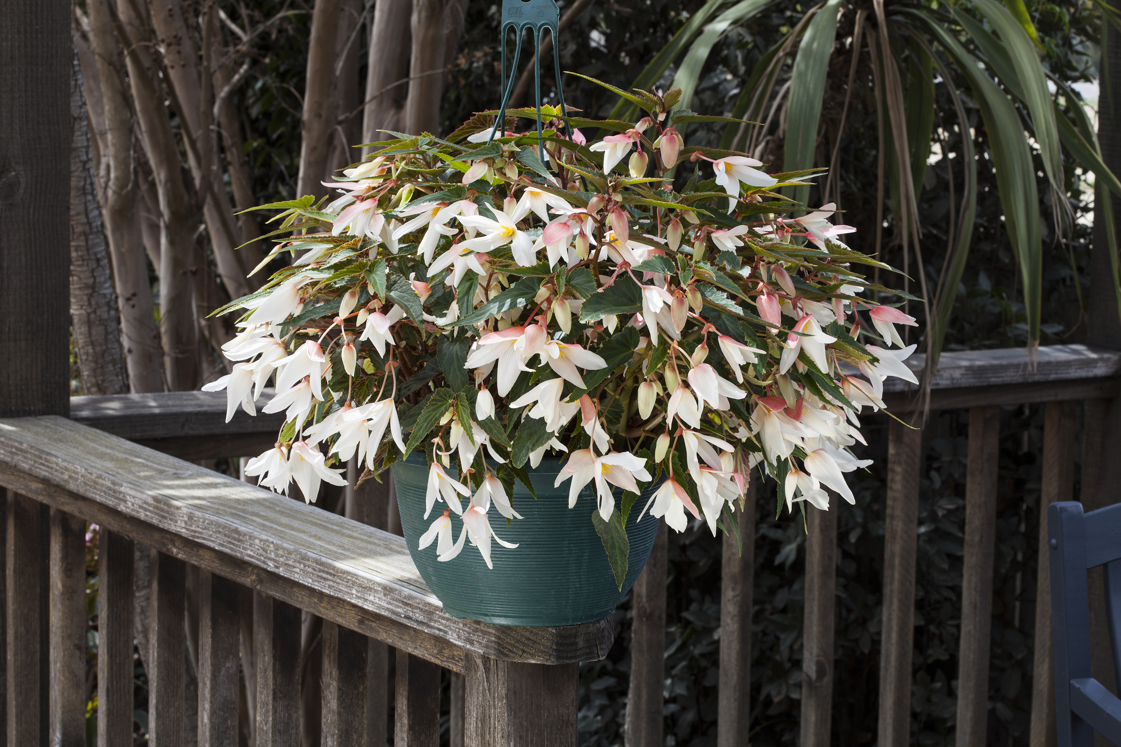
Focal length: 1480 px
Query: Length of the white begonia flower at (602,476) (longest side)? Use meters.
Result: 0.08
